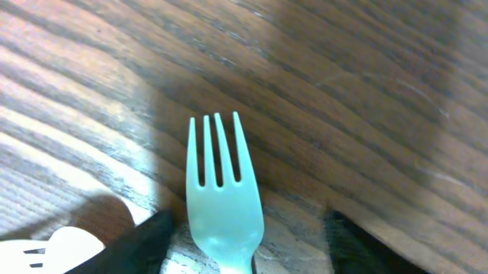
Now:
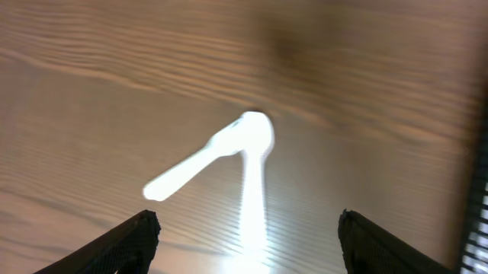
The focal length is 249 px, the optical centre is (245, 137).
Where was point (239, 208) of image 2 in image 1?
out of view
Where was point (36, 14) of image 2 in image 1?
out of view
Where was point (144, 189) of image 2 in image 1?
out of view
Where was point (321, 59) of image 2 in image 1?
[335, 101]
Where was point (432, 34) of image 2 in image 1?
out of view
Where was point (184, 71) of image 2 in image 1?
out of view
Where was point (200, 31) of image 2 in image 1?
out of view
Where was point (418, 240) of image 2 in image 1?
out of view
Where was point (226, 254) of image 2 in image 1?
out of view
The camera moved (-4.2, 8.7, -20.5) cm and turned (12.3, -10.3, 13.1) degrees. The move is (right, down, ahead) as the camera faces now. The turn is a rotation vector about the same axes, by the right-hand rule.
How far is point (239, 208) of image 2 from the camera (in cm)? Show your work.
Same point in image 1: out of view, so can't triangulate
Depth by eye ≈ 30.4 cm
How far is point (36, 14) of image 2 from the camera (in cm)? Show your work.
Same point in image 1: out of view, so can't triangulate
Depth by eye ≈ 34.8 cm
